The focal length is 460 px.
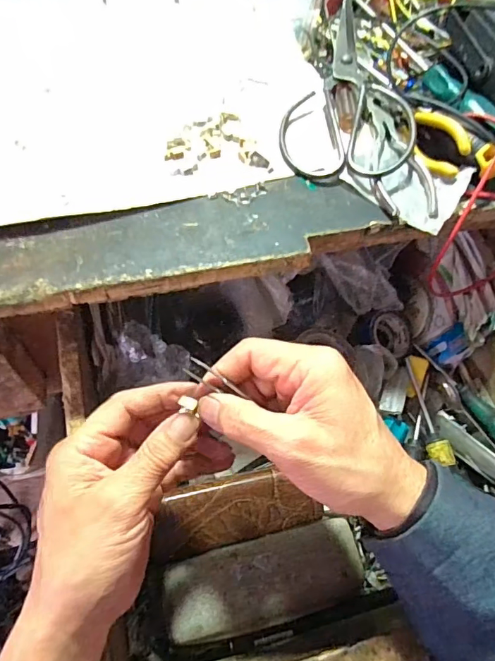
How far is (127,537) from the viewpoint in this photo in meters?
0.24

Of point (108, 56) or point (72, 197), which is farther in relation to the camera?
point (108, 56)

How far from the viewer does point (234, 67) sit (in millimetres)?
399

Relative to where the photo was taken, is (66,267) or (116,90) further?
(116,90)

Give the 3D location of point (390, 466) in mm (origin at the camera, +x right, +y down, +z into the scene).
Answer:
(76, 72, 245)

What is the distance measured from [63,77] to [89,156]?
4.10 inches

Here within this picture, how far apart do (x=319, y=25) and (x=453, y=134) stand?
17.9 centimetres

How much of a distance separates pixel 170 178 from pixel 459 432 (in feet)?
1.13

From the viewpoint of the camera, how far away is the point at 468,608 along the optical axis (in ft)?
0.78

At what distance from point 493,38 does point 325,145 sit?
0.16 m

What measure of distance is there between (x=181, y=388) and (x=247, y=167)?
0.18 meters

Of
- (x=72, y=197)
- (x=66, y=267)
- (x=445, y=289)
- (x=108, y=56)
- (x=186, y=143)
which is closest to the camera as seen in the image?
(x=66, y=267)

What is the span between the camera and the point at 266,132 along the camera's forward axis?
36.2 centimetres

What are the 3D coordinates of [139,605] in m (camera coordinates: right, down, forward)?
(-0.082, 0.207, 0.349)

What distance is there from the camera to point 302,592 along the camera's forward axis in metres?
0.34

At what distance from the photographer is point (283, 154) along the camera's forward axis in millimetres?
356

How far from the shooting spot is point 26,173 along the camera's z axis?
32.8cm

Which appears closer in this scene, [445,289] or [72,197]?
[72,197]

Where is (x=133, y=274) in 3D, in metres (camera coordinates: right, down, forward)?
(-0.072, -0.036, 0.289)

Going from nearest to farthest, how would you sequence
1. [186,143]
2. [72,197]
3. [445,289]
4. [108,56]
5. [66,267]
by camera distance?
[66,267] < [72,197] < [186,143] < [108,56] < [445,289]

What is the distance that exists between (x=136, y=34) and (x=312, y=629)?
1.697ft

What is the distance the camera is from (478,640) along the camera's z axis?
0.24 metres

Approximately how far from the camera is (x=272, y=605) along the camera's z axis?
0.34 metres
